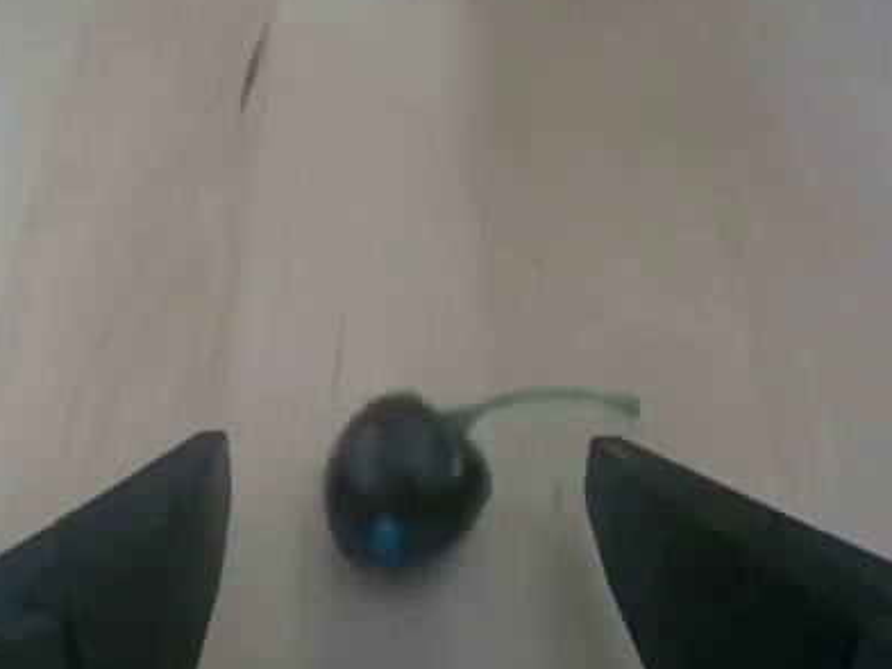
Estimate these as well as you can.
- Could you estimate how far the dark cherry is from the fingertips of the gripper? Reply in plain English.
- Distance from the claw tips to the dark cherry is estimated at 0.3 cm.
